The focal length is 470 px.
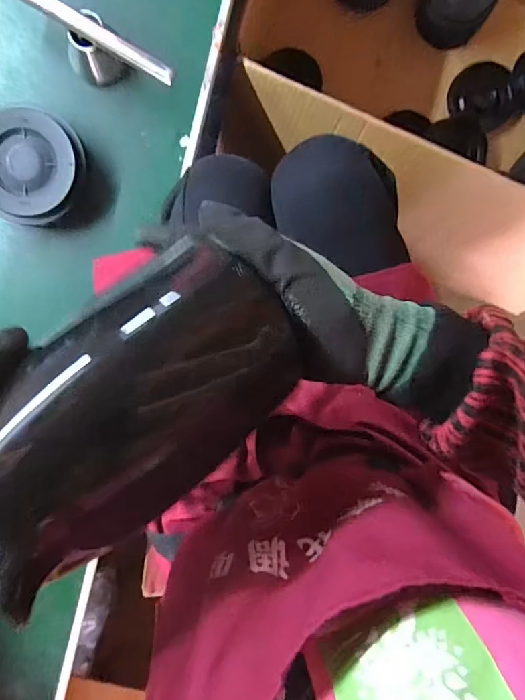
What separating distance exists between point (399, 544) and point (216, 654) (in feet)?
0.351

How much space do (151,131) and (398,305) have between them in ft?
1.310

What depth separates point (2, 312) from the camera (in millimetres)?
534

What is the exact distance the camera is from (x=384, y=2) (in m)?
0.879

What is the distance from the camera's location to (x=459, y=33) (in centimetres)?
86.5

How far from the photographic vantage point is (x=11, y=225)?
531mm

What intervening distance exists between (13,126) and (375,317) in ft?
1.431

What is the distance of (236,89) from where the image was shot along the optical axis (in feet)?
2.115

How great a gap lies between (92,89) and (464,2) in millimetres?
670

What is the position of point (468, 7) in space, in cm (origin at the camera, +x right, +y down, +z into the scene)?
(34.7, -58.1, 82.2)

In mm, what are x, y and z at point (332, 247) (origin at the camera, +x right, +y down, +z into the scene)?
(69, -103, 478)

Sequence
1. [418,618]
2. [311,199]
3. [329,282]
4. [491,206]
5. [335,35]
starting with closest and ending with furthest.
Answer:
[418,618] → [329,282] → [311,199] → [491,206] → [335,35]

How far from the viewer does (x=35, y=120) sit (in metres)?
0.477

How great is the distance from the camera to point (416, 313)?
27.9 cm

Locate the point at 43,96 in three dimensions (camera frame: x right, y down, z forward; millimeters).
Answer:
(-251, -291, 523)

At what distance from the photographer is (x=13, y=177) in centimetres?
48.4

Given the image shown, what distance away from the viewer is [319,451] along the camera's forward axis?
438mm

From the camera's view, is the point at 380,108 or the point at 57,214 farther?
the point at 380,108

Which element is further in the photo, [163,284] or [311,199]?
[311,199]

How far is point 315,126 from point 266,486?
45.2 centimetres

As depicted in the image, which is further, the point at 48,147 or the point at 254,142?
the point at 254,142

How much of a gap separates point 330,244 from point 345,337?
22.9 centimetres

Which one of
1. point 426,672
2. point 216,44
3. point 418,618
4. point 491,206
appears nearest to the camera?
point 426,672
